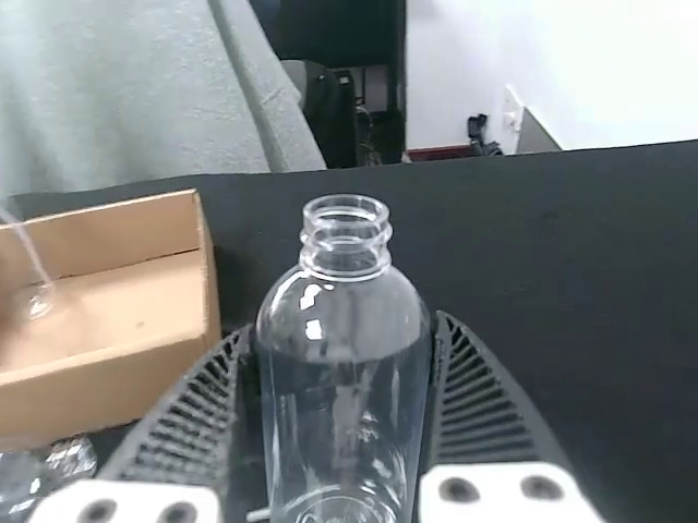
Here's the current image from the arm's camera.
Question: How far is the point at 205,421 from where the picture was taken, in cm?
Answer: 9.7 centimeters from the camera.

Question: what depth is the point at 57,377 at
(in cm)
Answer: Roughly 24.5 centimeters from the viewpoint.

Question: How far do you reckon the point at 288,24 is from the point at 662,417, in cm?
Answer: Somewhere around 134.6 centimeters.

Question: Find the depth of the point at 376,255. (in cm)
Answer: Approximately 11.3 centimeters.

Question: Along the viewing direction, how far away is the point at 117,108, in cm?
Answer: Somewhere near 62.8 centimeters.

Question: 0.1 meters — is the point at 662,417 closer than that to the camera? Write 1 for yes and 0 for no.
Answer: 0

